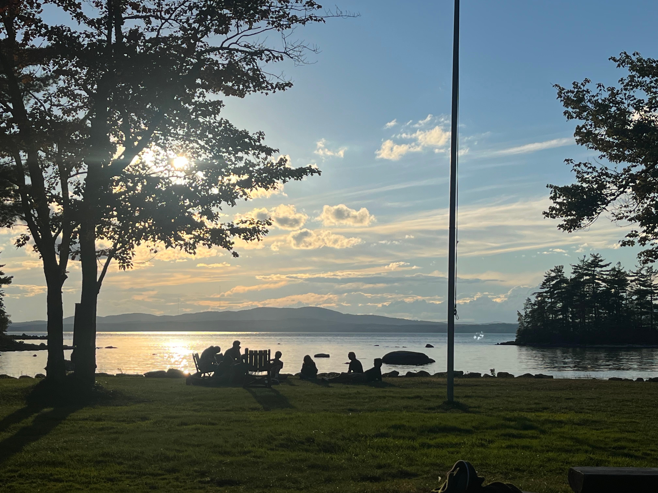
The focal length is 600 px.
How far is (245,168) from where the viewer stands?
1866 cm

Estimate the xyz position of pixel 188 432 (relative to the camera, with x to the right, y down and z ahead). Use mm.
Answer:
(-2748, 3640, 11766)

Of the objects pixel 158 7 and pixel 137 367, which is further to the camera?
pixel 137 367

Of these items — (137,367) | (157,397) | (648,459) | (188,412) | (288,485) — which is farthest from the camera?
(137,367)

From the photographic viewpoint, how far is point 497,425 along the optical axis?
12.9m

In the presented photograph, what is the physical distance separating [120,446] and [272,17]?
13262mm

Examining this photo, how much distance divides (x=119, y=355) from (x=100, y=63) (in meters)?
65.6

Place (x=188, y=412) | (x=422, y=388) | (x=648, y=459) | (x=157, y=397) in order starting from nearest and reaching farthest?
(x=648, y=459) < (x=188, y=412) < (x=157, y=397) < (x=422, y=388)

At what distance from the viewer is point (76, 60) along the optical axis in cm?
1733

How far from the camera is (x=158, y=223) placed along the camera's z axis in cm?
1705

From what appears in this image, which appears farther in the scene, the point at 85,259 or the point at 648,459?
the point at 85,259

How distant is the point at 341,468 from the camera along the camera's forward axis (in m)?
9.23

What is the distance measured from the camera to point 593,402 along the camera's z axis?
1680 cm

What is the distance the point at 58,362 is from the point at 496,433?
43.6 feet

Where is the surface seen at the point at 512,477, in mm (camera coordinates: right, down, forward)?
(2657, 3356, 8711)

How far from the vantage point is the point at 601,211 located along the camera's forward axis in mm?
22094

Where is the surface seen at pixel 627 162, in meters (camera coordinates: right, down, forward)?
(10.67, -2.99, 21.44)

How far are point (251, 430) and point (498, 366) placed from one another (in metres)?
42.9

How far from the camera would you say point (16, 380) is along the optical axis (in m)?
23.0

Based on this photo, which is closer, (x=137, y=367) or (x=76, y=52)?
(x=76, y=52)

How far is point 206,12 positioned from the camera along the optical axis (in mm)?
17438

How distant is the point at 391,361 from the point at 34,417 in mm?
50178

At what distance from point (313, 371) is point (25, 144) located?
1416cm
